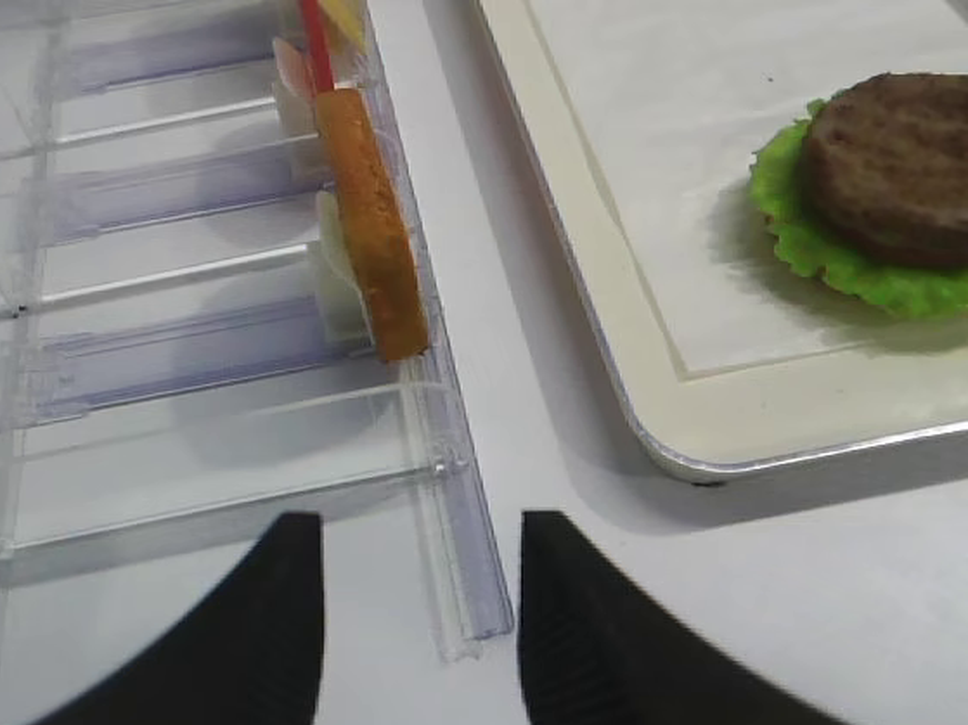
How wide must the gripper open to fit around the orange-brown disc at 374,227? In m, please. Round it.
The width of the orange-brown disc at 374,227 is 0.02 meters.
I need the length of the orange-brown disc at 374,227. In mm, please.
The object referred to as the orange-brown disc at 374,227 is roughly 95 millimeters long.
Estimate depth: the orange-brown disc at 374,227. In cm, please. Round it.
The z-distance from the camera to the orange-brown disc at 374,227 is 26 centimeters.
